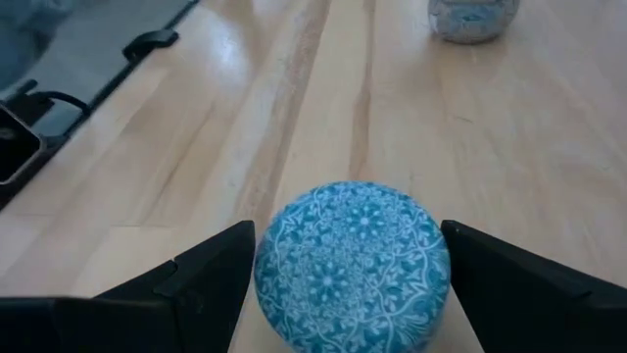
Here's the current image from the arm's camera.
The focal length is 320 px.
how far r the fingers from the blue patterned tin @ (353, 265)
Estimated at 16mm.

